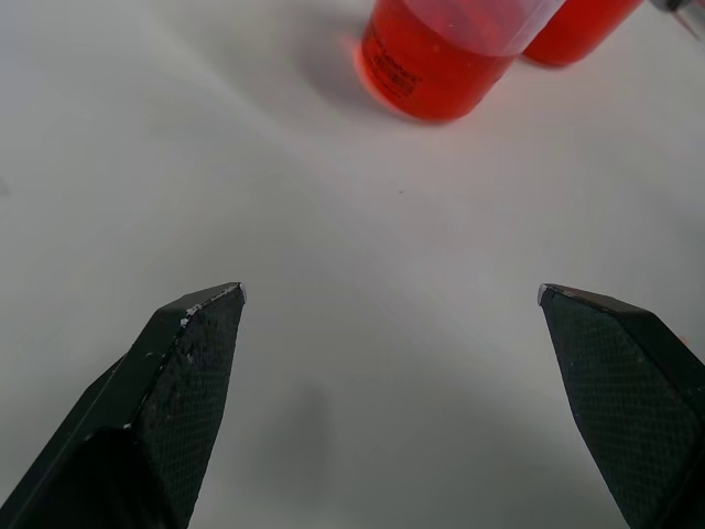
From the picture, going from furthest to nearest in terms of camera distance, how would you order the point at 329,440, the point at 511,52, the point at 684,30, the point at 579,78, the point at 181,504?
1. the point at 684,30
2. the point at 579,78
3. the point at 511,52
4. the point at 329,440
5. the point at 181,504

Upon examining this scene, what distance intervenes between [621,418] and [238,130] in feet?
0.50

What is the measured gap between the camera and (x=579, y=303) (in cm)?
8.5

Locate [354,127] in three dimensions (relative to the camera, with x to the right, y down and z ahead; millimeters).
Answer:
(1, -61, 191)

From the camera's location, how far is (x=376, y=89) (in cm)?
20.3

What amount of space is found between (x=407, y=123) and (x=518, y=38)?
5.8 cm

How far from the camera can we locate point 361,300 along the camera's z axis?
154 millimetres

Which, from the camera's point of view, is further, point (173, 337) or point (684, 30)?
point (684, 30)

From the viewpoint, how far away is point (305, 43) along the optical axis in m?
0.20

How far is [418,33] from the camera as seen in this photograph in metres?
0.16

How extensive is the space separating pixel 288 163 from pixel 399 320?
75 millimetres

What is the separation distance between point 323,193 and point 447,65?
71 millimetres

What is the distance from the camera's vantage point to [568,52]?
0.24 meters

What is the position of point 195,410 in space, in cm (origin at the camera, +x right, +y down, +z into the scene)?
(-2.6, 2.4, 7.3)

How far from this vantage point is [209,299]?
8.3 cm

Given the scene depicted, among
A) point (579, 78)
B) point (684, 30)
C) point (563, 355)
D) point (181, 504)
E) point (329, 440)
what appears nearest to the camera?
point (181, 504)

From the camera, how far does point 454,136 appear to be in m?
0.21

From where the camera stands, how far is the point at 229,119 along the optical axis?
170 mm

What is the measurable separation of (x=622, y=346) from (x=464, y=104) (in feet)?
0.49

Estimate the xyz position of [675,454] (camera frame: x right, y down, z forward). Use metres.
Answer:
(0.046, 0.026, 0.060)

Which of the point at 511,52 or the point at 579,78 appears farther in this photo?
the point at 579,78

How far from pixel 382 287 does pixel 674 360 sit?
0.10 metres
